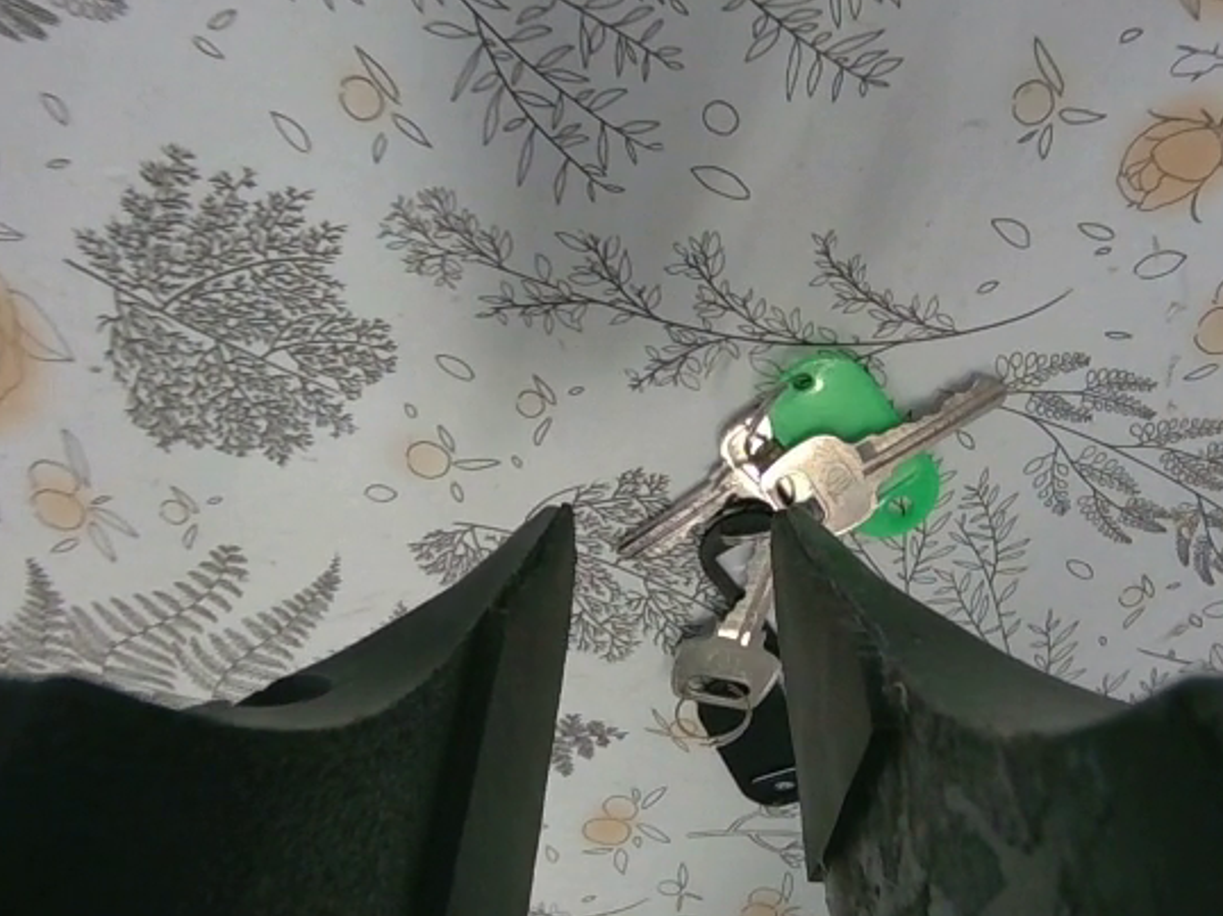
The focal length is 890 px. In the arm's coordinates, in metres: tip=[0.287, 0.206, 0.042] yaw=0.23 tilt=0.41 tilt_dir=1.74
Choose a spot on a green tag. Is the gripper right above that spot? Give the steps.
Green tag: at (830, 394)
Spot straight below the gripper: (671, 419)
Gap right in the image: about 0.031 m
Gap up in the image: about 0.006 m
Image right, in the arm's axes = (cos(yaw), sin(yaw)) = (cos(0.23), sin(0.23)) = (0.974, 0.228)
Image up, in the arm's axes = (-sin(yaw), cos(yaw)) = (-0.228, 0.974)
Move = gap right * image right + gap up * image up = 0.031 * (0.974, 0.228) + 0.006 * (-0.228, 0.974) = (0.029, 0.013) m
Target = tip + move = (0.287, 0.206) + (0.029, 0.013) = (0.316, 0.219) m
Distance to move = sqrt(0.029^2 + 0.013^2) = 0.032 m
Lined up (within 0.02 m)? 0.032 >= 0.02, so no
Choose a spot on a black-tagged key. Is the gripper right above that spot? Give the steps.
Black-tagged key: at (758, 762)
Spot straight below the gripper: (671, 419)
Gap right in the image: about 0.020 m
Gap up in the image: about -0.097 m
Image right, in the arm's axes = (cos(yaw), sin(yaw)) = (cos(0.23), sin(0.23)) = (0.974, 0.228)
Image up, in the arm's axes = (-sin(yaw), cos(yaw)) = (-0.228, 0.974)
Move = gap right * image right + gap up * image up = 0.020 * (0.974, 0.228) + (-0.097) * (-0.228, 0.974) = (0.042, -0.090) m
Target = tip + move = (0.287, 0.206) + (0.042, -0.090) = (0.329, 0.116) m
Distance to move = sqrt(0.042^2 + (-0.090)^2) = 0.099 m
Lined up (within 0.02 m)? 0.099 >= 0.02, so no
